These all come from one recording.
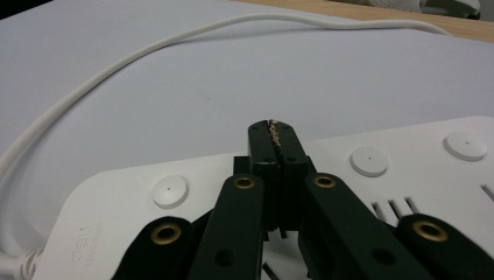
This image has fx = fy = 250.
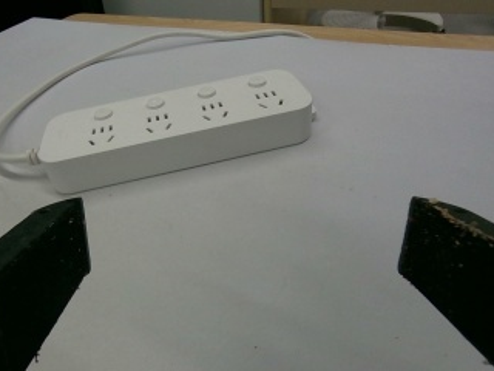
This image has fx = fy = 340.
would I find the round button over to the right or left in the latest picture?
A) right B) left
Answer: B
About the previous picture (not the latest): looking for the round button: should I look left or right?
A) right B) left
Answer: A
